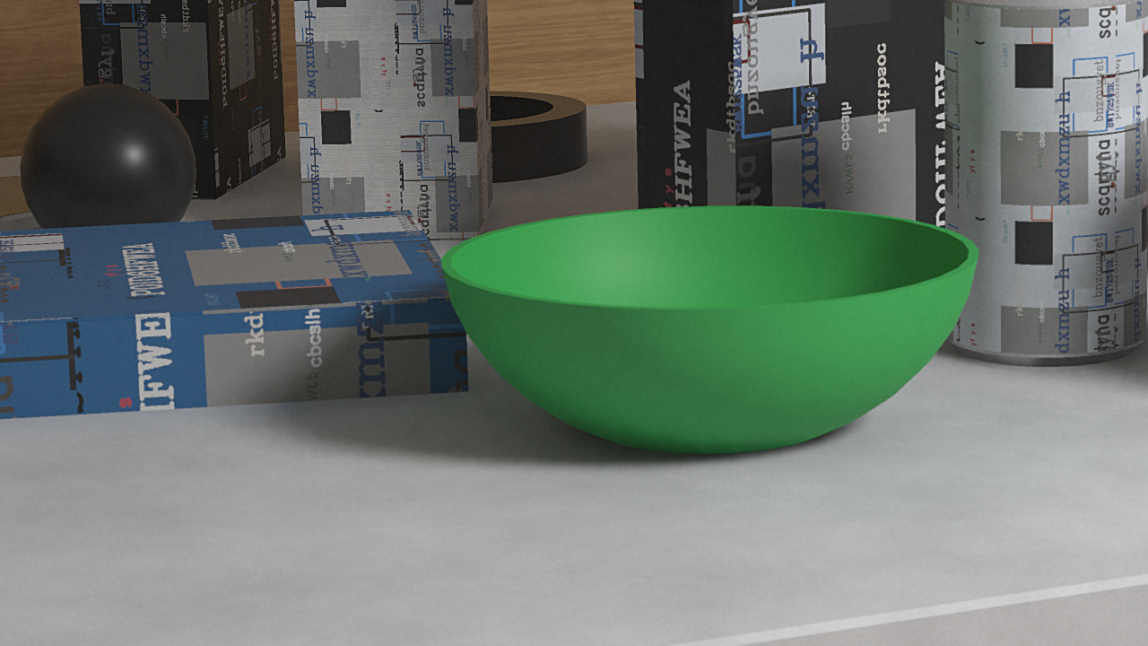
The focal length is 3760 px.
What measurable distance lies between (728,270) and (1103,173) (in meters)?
0.124

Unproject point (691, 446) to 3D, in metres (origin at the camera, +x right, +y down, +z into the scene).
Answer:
(0.035, 0.036, 1.108)

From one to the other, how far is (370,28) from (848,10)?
207 millimetres

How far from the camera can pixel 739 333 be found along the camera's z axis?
3.494 feet

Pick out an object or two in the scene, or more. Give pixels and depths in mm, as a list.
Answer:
- bowl (710, 352): 1067 mm

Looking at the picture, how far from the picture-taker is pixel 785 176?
1331 mm

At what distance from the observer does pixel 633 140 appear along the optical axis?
168.4 cm

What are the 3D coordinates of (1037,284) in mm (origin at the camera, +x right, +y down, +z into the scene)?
(149, -12, 1210)

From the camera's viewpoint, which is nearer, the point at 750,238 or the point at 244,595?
the point at 244,595

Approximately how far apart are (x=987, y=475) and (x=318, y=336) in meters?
0.231

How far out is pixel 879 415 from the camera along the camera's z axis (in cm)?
115.9

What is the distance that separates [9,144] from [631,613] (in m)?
1.003

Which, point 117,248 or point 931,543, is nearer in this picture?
point 931,543

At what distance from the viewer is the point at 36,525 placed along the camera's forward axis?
105.6cm

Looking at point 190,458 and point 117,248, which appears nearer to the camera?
point 190,458

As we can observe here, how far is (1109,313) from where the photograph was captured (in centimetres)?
121.6

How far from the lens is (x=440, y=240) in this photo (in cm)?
146.1

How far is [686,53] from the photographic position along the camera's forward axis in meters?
1.332
